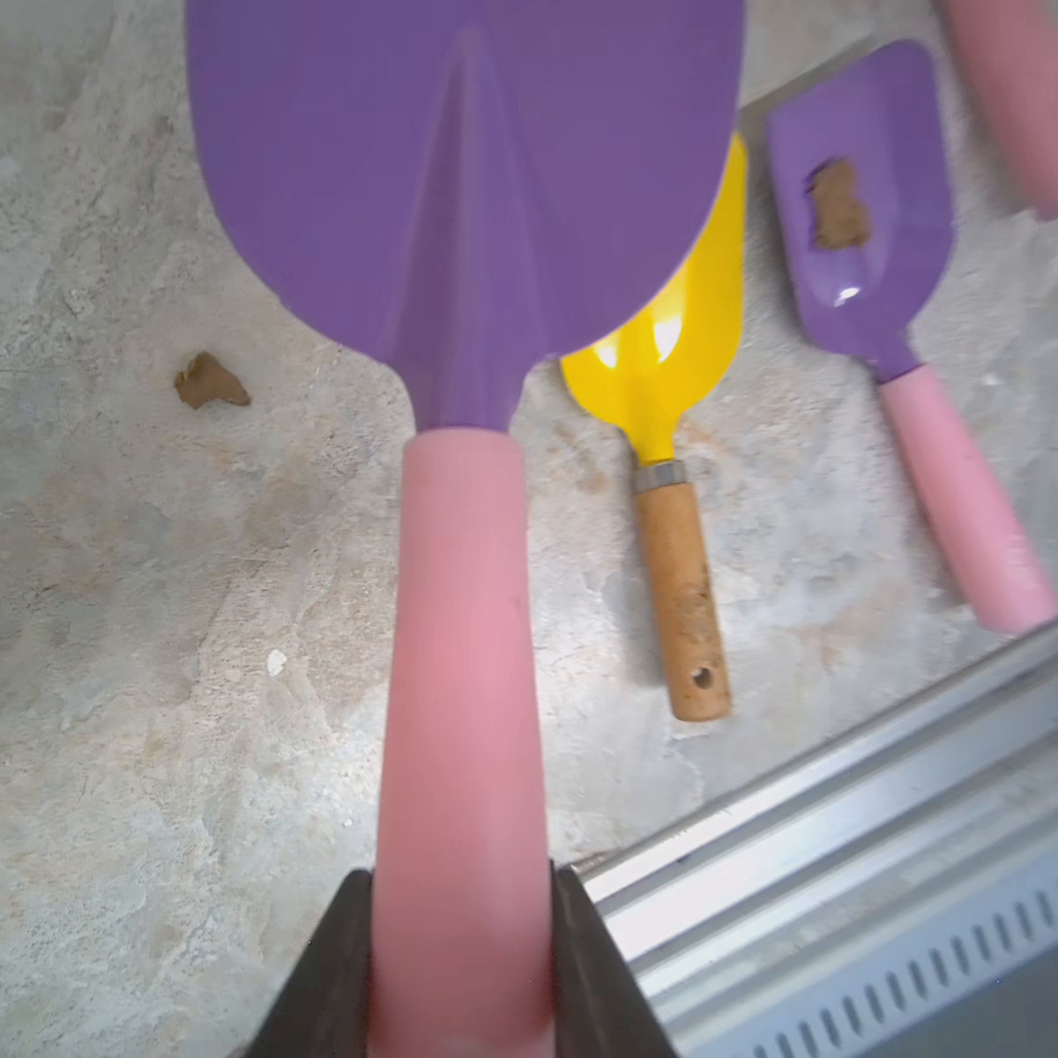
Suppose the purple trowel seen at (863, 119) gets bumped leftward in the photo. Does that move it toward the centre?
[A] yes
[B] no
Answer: A
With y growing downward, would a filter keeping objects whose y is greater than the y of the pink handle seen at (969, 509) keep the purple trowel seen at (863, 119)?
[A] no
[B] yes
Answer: A
